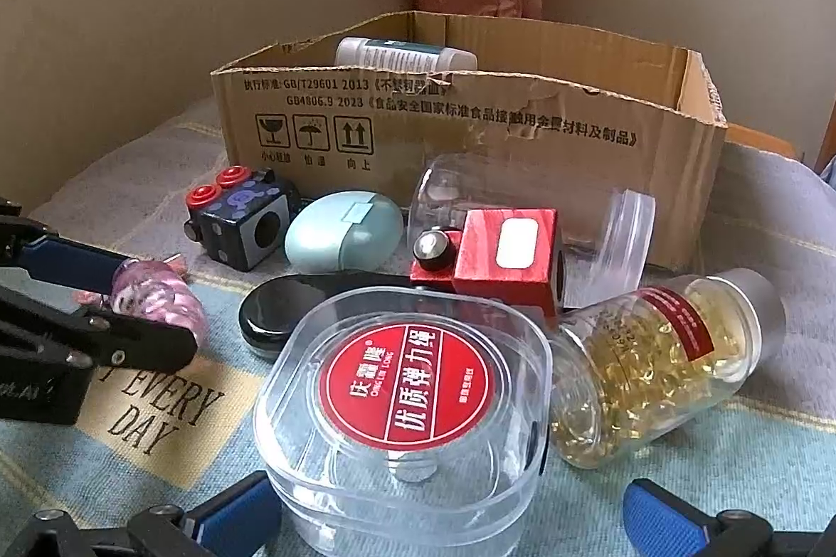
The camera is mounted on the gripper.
To shift the view from the capsule bottle at (657, 368) toward the red block at (494, 262), should the camera pan left or right? Answer in JSON.
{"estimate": "left"}
If the capsule bottle at (657, 368) were pushed directly away from the centre of the photo, which way would it move in the image, right or left? Answer in JSON.
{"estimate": "right"}
